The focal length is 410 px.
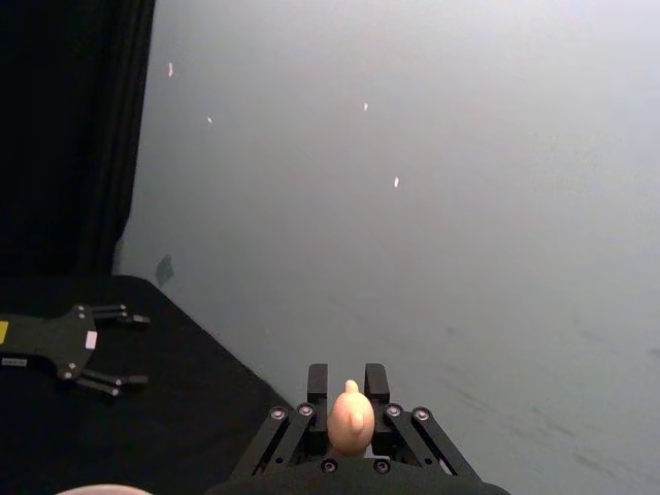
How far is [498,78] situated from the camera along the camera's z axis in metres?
0.43

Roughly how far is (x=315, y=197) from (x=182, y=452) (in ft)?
1.21

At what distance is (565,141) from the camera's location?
1.279 ft

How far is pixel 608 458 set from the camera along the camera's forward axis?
365mm

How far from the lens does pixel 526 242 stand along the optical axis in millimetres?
412

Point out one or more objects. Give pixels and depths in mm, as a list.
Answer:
- dark curtain [62,135]: 863 mm
- bear-head knob [351,418]: 128 mm

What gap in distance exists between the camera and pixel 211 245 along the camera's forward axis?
752mm

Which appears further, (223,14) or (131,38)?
(131,38)

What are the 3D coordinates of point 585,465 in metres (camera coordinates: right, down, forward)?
(0.241, 0.204, 0.376)

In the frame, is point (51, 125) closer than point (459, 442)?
No

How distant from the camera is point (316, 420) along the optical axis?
134mm

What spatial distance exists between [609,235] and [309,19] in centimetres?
50.0

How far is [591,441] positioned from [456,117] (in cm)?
35.5

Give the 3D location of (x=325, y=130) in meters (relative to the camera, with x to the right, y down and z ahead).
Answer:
(-0.003, -0.169, 0.584)

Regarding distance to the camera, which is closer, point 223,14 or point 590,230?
point 590,230

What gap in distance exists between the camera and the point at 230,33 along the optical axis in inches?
28.66

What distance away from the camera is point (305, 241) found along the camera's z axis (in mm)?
604
